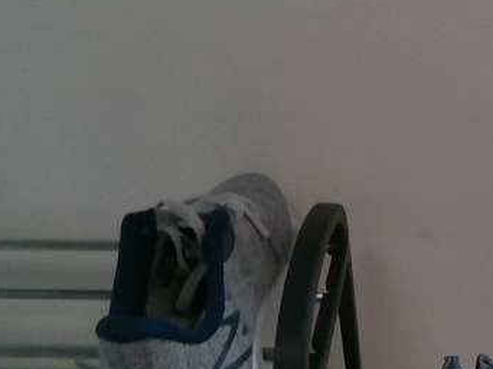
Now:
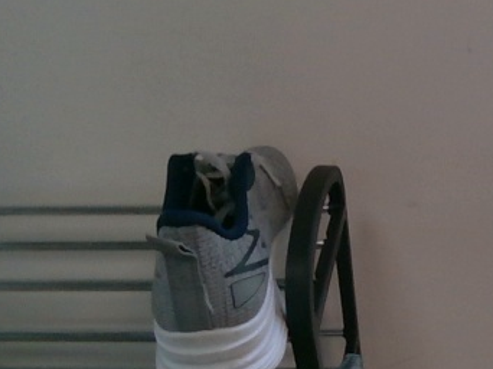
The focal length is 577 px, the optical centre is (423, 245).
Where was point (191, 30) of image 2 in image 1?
[163, 39]
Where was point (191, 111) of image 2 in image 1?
[166, 133]
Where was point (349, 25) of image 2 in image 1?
[355, 35]
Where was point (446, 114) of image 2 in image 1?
[469, 140]
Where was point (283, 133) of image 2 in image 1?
[276, 159]
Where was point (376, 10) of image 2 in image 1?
[389, 18]
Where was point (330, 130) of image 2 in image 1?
[332, 157]
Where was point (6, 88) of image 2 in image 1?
out of view
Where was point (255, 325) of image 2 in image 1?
out of view
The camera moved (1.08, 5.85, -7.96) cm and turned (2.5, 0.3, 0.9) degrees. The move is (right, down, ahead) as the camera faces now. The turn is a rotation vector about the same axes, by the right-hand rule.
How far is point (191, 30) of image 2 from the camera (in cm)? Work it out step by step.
In image 1: (163, 39)
Lens distortion: small
With the camera's turn undone = (163, 39) rotated by (-2.5, -0.3, -0.9) degrees = (160, 71)
Disparity in y = 71 - 30 = 41 px
Pixels from centre = 71 - 245 = -174 px
Depth = (focal length × move down - pixels from centre × move ahead) / disparity = (577 × 5.85 - (-174) × (-7.96)) / 41 = (3375.45 - 1385.04) / 41 = 1990.41 / 41 = 48.5 cm
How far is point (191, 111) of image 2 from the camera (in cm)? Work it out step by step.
In image 1: (166, 133)
Lens distortion: small
With the camera's turn undone = (166, 133) rotated by (-2.5, -0.3, -0.9) degrees = (163, 163)
Disparity in y = 163 - 111 = 52 px
Pixels from centre = 163 - 245 = -82 px
Depth = (focal length × move down - pixels from centre × move ahead) / disparity = (577 × 5.85 - (-82) × (-7.96)) / 52 = (3375.45 - 652.72) / 52 = 2722.73 / 52 = 52.4 cm
